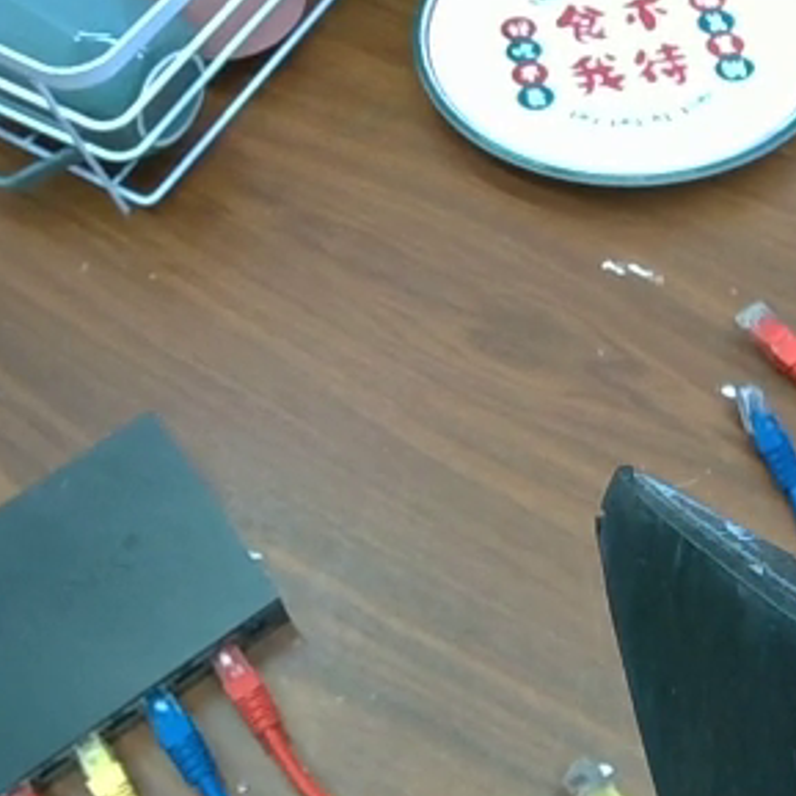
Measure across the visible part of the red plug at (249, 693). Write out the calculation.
Actual size ~ 3.4 cm
Endpoints: (220, 650), (274, 731)
Size in the image = sqrt((274 - 220)**2 + (731 - 650)**2) = 97 px
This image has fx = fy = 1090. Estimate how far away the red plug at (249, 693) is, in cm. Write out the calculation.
Depth = focal length * actual size / size in the image = 1090 * 3.4 / 97 = 38.2 cm
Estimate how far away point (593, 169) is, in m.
0.48
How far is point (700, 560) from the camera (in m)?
0.12
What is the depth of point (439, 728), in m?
0.38
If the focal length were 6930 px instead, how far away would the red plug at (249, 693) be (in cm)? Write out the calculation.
Depth = focal length * actual size / size in the image = 6930 * 3.4 / 97 = 242.9 cm
